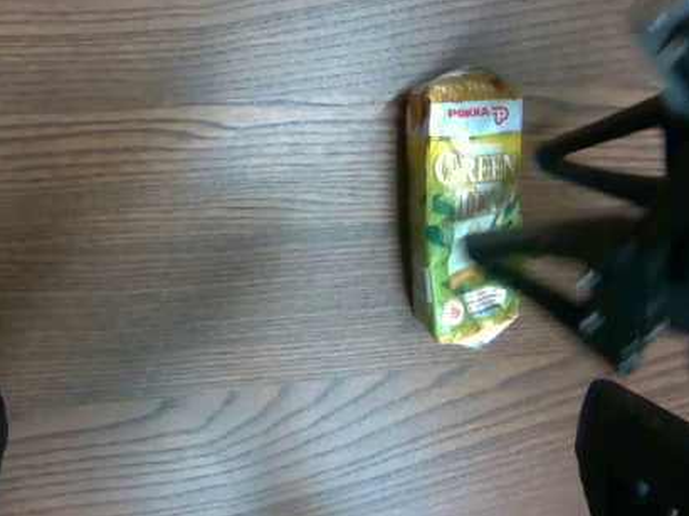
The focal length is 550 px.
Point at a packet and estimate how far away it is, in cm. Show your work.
Location: (466, 108)
Endpoints: (409, 206), (518, 206)
Span in the image = 518 - 409 = 109 px
True span ≈ 5.5 cm
Distance = focal length * true span / span in the image = 550 * 5.5 / 109 = 27.8 cm
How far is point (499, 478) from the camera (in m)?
0.344
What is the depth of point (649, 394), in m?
0.349
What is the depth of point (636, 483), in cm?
7.4
